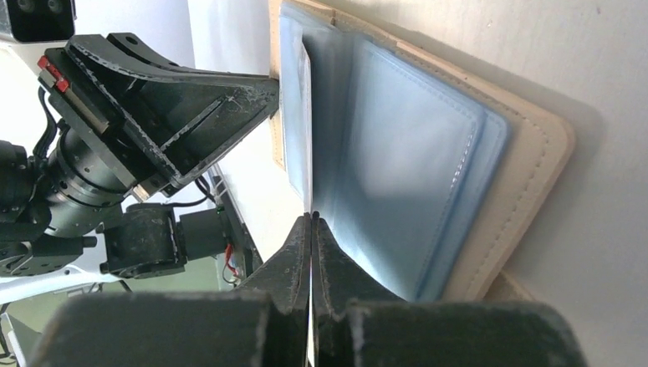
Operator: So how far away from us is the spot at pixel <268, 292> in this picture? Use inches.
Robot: Close to 3.0 in.
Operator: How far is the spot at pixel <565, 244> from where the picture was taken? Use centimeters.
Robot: Roughly 7.7 cm.
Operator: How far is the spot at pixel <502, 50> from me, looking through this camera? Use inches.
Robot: Depth: 3.2 in.
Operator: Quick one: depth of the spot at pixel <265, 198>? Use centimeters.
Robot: 31.1 cm or so.
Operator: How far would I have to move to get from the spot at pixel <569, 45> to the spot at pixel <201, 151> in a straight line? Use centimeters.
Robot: Approximately 19.2 cm.
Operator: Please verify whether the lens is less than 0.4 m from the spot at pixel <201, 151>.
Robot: Yes.
